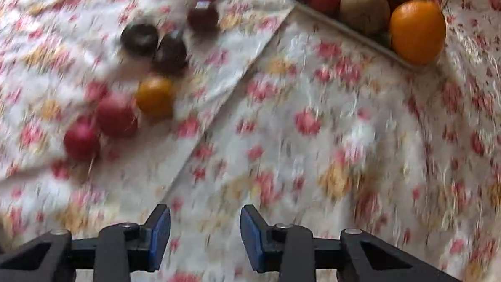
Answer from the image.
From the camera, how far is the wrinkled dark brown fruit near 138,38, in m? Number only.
0.312
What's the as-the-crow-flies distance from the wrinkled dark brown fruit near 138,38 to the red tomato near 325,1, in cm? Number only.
20.3
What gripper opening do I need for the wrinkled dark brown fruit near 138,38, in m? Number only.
0.041
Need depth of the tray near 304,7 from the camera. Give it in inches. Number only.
12.3
